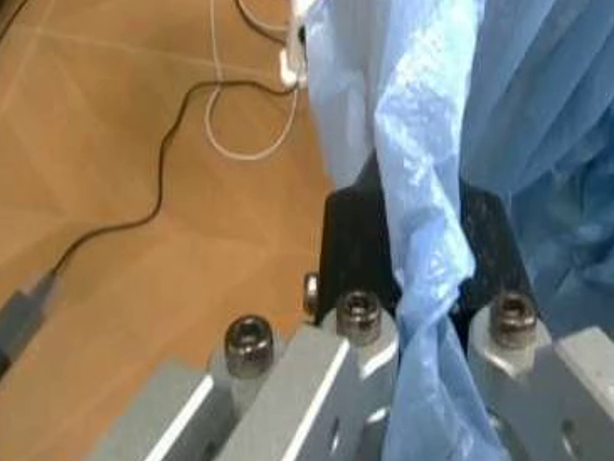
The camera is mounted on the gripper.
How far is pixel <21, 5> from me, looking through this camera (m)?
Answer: About 1.304 m.
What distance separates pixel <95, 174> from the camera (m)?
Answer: About 1.111 m.
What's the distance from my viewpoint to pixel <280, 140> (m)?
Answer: About 1.216 m.
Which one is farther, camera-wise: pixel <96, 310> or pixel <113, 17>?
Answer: Pixel <113, 17>.
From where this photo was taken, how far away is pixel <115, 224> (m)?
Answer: About 1.062 m.
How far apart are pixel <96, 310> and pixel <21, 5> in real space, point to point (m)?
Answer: About 0.665 m.
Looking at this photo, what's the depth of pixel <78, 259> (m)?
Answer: About 1.022 m.
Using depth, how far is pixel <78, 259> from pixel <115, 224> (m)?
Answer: About 0.080 m.
